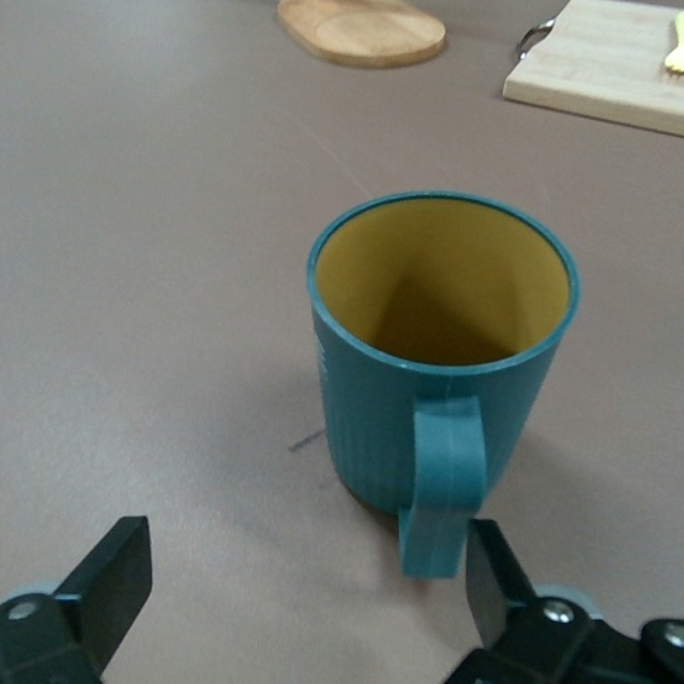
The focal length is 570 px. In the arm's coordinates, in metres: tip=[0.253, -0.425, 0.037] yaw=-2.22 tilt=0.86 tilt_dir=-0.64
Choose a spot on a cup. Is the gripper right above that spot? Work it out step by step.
Cup: pixel (439, 347)
Going straight down, the gripper lands at: (317, 609)
Gap right in the picture ≈ 0.053 m
Gap up in the picture ≈ 0.101 m
Picture right, in the arm's axes = (cos(yaw), sin(yaw)) = (cos(-2.22), sin(-2.22)) = (-0.605, -0.797)
Picture up, in the arm's axes = (-sin(yaw), cos(yaw)) = (0.797, -0.605)
Move = gap right · picture right + gap up · picture up = 0.053 · (-0.605, -0.797) + 0.101 · (0.797, -0.605) = (0.048, -0.103) m
New position = tip + move = (0.253, -0.425) + (0.048, -0.103) = (0.301, -0.528) m
Length of the move = √(0.048² + (-0.103)²) = 0.114 m
Lined up (within 0.02 m)? 0.114 ≥ 0.02, so no
